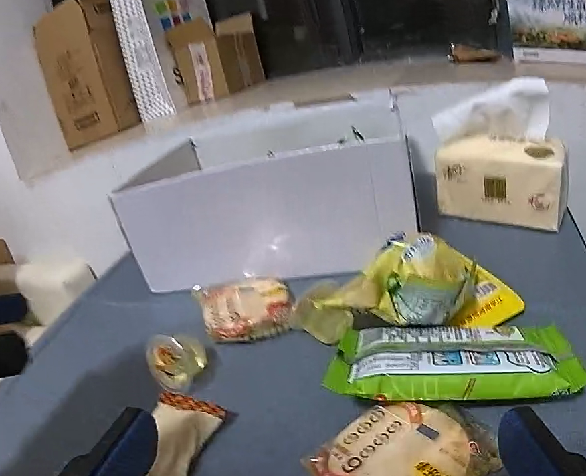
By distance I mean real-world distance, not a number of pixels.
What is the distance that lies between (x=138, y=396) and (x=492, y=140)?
1.335 feet

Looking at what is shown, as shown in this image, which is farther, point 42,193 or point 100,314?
point 42,193

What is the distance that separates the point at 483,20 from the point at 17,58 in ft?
3.93

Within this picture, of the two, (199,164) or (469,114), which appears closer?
(469,114)

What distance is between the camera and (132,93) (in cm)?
95.7

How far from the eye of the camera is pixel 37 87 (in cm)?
91.9

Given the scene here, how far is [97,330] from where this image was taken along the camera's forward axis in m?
0.39

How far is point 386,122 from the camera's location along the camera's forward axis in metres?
0.49

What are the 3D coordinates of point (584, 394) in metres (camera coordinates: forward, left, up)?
(0.192, -0.179, -0.091)

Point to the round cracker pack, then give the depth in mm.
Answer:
(398, 472), 169 mm

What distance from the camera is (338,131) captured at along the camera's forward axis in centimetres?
51.1

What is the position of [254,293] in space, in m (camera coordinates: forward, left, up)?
(0.346, 0.033, -0.047)

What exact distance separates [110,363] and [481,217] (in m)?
0.39

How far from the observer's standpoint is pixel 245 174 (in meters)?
0.35

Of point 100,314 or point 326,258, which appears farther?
point 100,314

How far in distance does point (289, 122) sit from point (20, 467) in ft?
1.59

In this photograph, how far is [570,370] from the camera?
0.18 meters

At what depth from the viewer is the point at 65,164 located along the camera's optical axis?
0.85 metres
